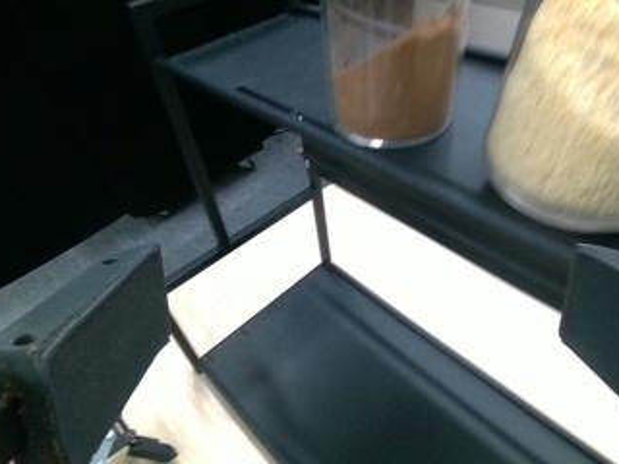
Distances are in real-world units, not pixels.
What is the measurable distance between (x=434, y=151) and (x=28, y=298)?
4.831 feet

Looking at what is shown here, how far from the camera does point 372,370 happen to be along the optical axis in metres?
0.413

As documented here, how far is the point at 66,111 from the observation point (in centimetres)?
113.6

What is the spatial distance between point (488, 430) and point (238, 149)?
146.7 centimetres

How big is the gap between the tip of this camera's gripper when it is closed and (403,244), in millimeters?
444

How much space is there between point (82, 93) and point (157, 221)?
510 mm

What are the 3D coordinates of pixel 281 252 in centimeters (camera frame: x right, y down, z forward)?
(-3.6, 2.6, 54.8)

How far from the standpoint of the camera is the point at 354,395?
1.300ft

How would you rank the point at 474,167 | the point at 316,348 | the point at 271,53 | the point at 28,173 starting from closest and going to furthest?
the point at 474,167, the point at 271,53, the point at 316,348, the point at 28,173

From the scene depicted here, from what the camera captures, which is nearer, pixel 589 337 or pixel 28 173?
pixel 589 337

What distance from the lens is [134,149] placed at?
129.5 cm

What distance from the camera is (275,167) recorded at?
175.9cm

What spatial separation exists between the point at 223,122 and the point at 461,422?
139.4 centimetres

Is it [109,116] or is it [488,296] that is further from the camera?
[109,116]

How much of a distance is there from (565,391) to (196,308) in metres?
0.390

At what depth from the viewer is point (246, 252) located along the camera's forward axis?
552mm

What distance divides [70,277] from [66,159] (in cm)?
39.0

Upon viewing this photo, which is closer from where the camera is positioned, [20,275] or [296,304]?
[296,304]

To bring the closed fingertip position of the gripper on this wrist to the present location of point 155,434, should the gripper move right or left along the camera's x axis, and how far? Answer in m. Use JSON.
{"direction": "left", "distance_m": 0.158}

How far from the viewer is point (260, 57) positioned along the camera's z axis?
343 millimetres

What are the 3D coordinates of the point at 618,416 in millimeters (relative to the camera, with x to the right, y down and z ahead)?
(273, 163, 358)

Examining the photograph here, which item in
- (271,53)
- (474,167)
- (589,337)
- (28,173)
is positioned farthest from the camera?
(28,173)

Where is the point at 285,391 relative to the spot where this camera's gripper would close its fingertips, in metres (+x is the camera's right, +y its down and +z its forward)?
(-0.036, 0.148, 0.295)

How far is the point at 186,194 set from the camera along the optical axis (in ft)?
4.903

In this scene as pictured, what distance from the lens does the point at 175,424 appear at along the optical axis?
0.405 metres

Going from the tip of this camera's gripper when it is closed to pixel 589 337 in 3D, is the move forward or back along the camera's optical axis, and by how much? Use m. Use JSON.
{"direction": "back", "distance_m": 0.028}

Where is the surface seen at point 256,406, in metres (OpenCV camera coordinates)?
(-0.050, 0.165, 0.398)
